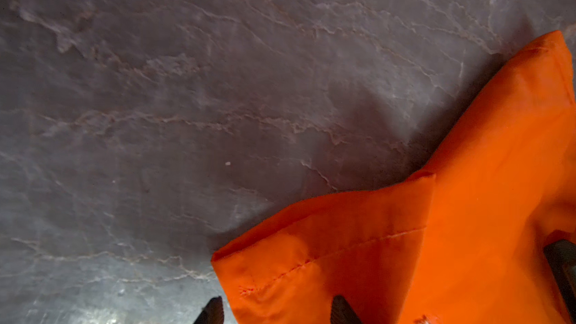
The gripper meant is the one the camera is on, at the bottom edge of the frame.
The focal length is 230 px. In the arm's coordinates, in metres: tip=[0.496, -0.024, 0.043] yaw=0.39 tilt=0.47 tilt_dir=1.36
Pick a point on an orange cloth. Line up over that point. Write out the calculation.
Orange cloth: at (465, 223)
Going straight down, the gripper lands at: (268, 296)
Error right in the picture ≈ 0.124 m
Error up in the picture ≈ 0.021 m
Picture right, in the arm's axes = (cos(yaw), sin(yaw)) = (cos(0.39), sin(0.39)) = (0.925, 0.380)
Picture up, in the arm's axes = (-sin(yaw), cos(yaw)) = (-0.380, 0.925)
Move = error right × picture right + error up × picture up = 0.124 × (0.925, 0.380) + 0.021 × (-0.380, 0.925) = (0.107, 0.067) m
Goal = tip + move = (0.496, -0.024) + (0.107, 0.067) = (0.603, 0.043) m
Distance to move = √(0.107² + 0.067²) = 0.126 m
Lined up to begin with (within 0.02 m)? 0.126 ≥ 0.02, so no
